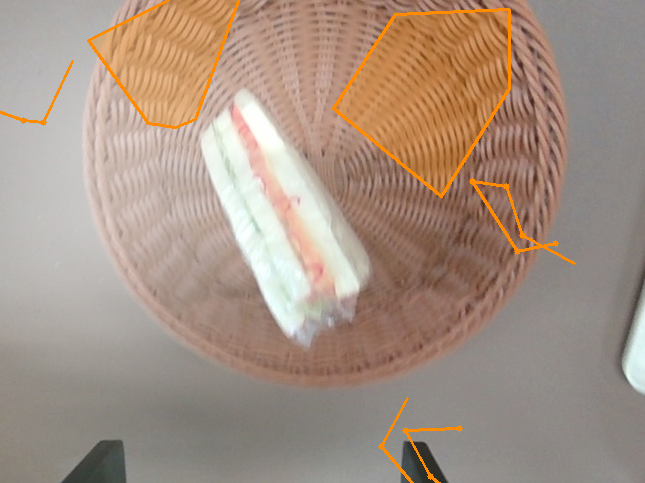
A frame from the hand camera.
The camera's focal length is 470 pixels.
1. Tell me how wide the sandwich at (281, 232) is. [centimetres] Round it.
6
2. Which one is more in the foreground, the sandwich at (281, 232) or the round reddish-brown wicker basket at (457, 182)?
sandwich
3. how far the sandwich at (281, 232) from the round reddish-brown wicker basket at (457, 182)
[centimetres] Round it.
14
